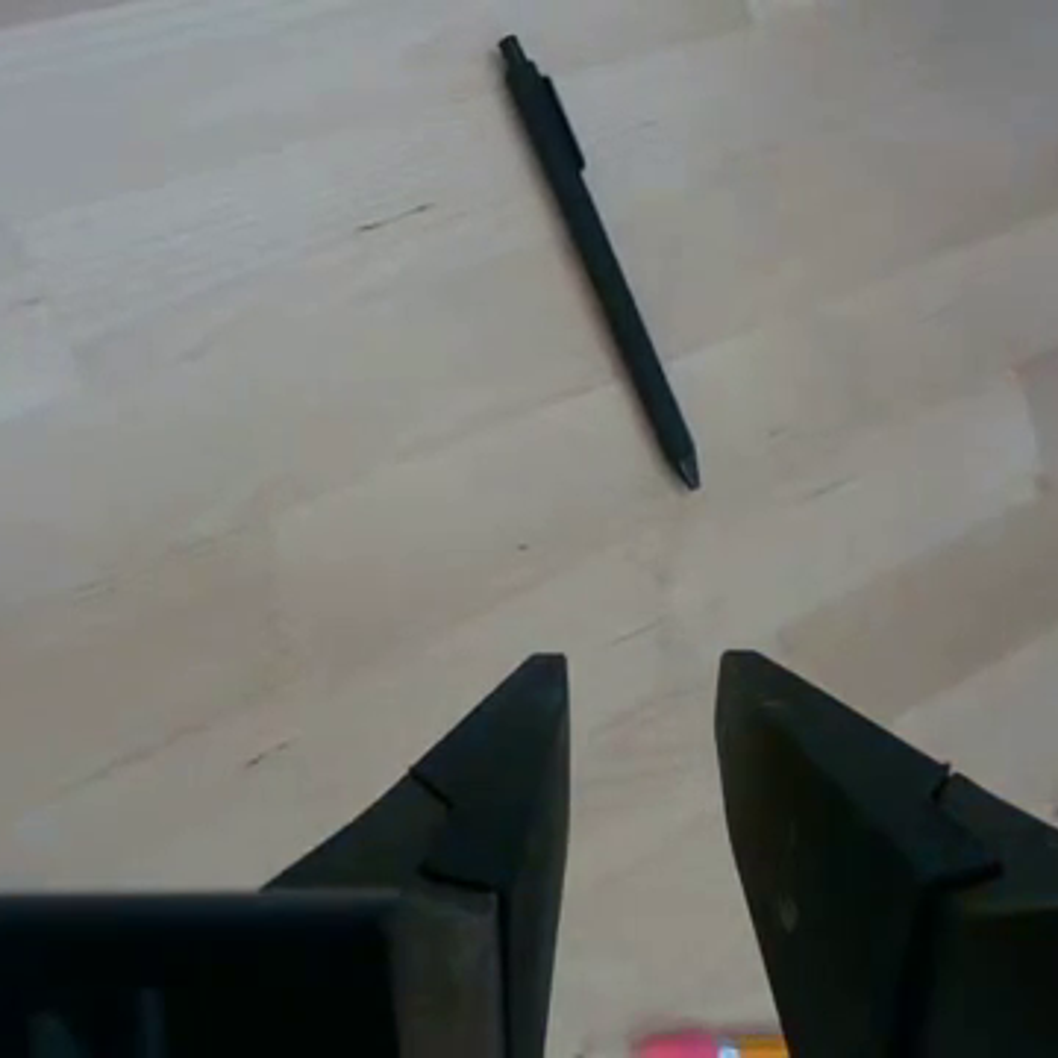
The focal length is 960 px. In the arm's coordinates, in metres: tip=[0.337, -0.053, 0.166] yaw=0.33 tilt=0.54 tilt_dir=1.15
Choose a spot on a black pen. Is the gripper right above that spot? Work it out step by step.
Black pen: at (530, 86)
Going straight down, the gripper lands at: (355, 625)
Gap right in the image ≈ 0.050 m
Gap up in the image ≈ 0.161 m
Image right, in the arm's axes = (cos(yaw), sin(yaw)) = (cos(0.33), sin(0.33)) = (0.946, 0.324)
Image up, in the arm's axes = (-sin(yaw), cos(yaw)) = (-0.324, 0.946)
Move = gap right × image right + gap up × image up = 0.050 × (0.946, 0.324) + 0.161 × (-0.324, 0.946) = (-0.005, 0.169) m
New position = tip + move = (0.337, -0.053) + (-0.005, 0.169) = (0.332, 0.116) m
Distance to move = √((-0.005)² + 0.169²) = 0.169 m
Lined up (within 0.02 m)? 0.169 ≥ 0.02, so no
